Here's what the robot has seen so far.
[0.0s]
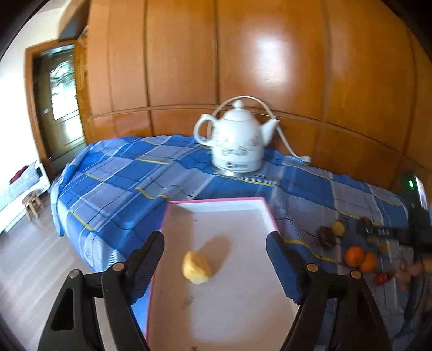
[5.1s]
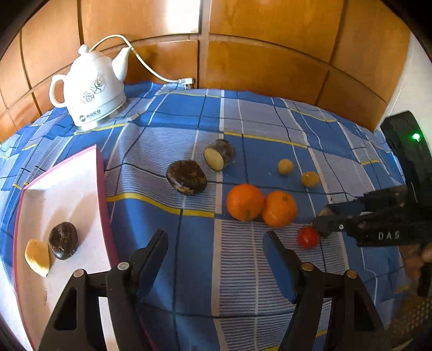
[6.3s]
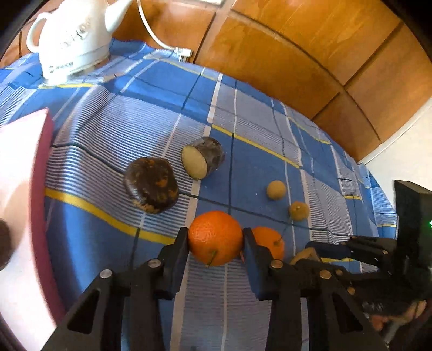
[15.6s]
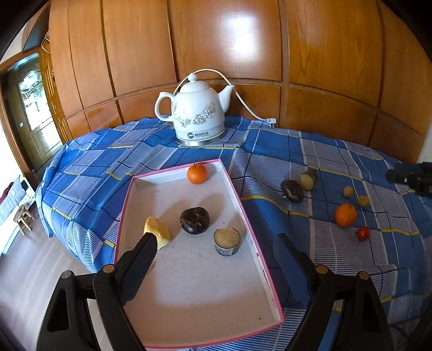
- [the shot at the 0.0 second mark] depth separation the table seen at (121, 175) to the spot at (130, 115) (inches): 12.7
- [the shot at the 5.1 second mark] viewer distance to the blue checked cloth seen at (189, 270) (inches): 5.6
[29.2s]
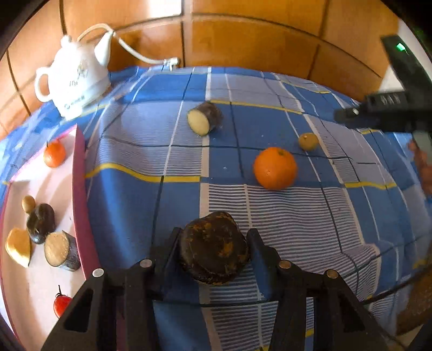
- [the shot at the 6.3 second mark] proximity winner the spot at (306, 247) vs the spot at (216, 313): spot at (216, 313)
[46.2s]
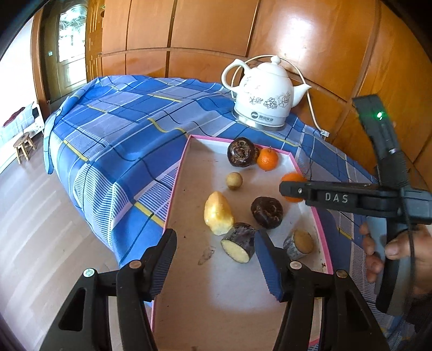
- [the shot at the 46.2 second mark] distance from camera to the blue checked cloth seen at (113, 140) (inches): 10.1
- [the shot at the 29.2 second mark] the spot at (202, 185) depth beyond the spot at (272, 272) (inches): 3.3
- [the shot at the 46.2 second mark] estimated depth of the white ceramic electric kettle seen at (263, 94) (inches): 13.0
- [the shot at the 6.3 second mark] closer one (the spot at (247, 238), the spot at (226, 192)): spot at (247, 238)
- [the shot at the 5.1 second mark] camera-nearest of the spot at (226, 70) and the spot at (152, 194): spot at (152, 194)
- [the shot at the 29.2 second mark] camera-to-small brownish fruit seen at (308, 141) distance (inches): 7.1
